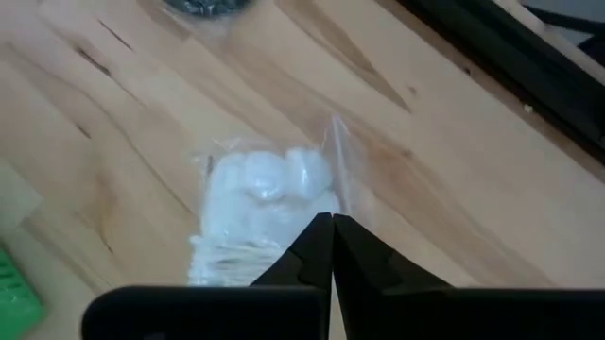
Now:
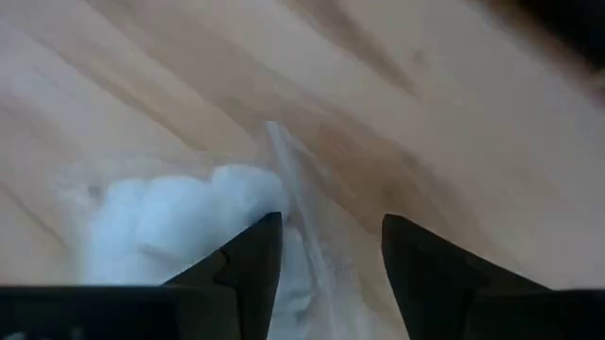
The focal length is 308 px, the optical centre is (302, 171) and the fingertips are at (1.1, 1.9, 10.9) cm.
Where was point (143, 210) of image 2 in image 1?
[243, 172]
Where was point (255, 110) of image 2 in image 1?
[306, 117]
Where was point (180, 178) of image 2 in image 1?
[265, 155]
